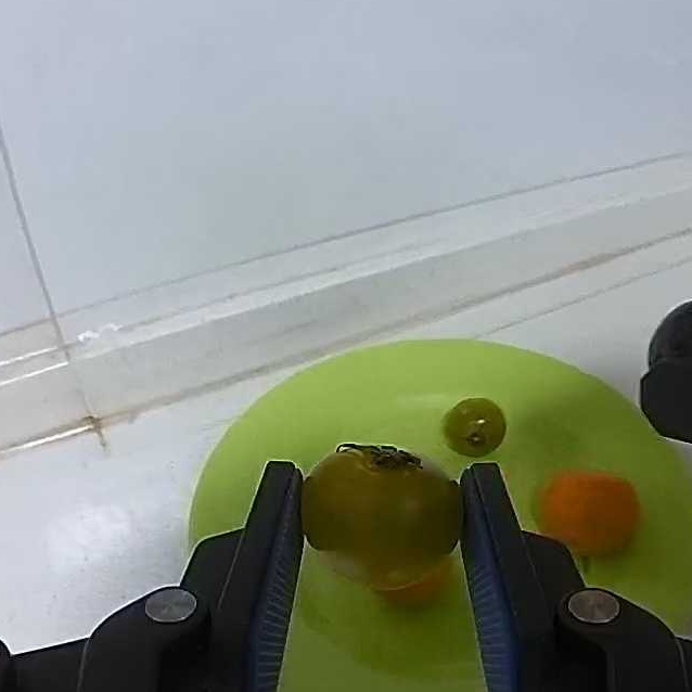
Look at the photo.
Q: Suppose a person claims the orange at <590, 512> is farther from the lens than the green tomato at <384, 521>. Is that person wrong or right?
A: right
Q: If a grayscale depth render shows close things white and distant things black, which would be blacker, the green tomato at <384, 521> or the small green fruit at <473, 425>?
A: the small green fruit
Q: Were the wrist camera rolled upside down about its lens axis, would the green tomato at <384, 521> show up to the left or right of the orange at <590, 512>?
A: right
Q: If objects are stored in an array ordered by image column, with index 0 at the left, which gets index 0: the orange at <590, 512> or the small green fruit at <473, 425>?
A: the small green fruit
